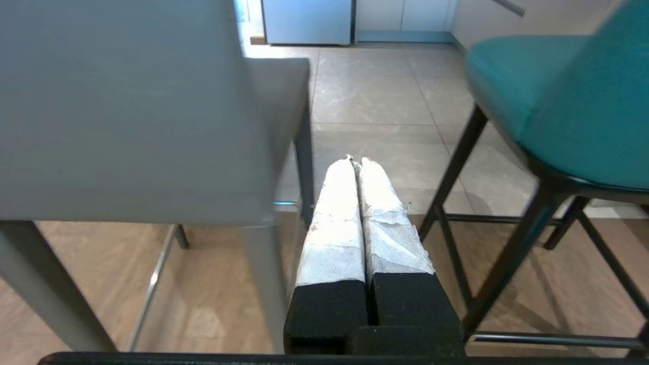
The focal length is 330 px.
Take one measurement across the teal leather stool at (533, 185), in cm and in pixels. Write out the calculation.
Actual size ≈ 60.6 cm
Opposite edges: (533, 36), (533, 343)
Size in pixels = 343 - 36 = 307 px
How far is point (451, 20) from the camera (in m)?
2.37
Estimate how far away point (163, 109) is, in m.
0.27
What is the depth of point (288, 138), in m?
0.47
